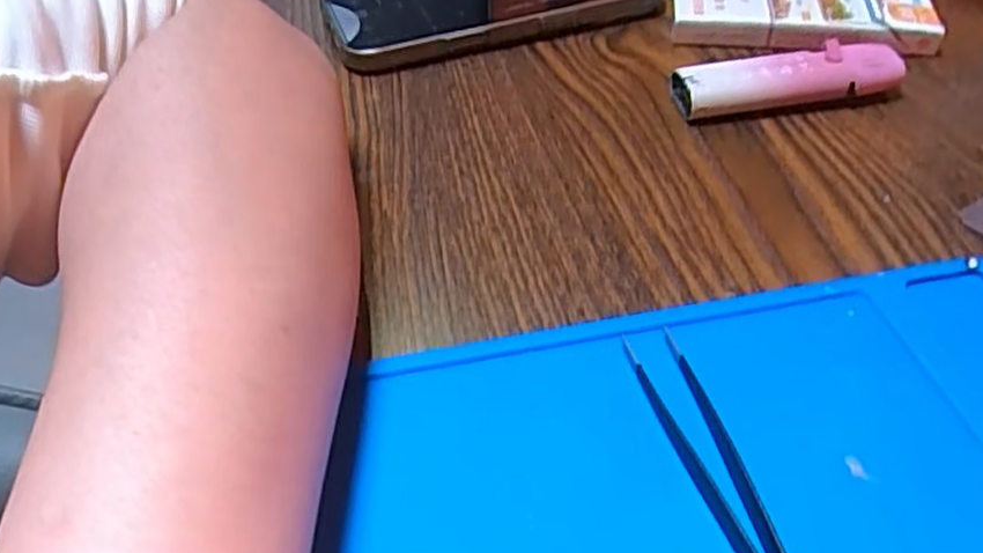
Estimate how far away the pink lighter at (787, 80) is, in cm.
30.9
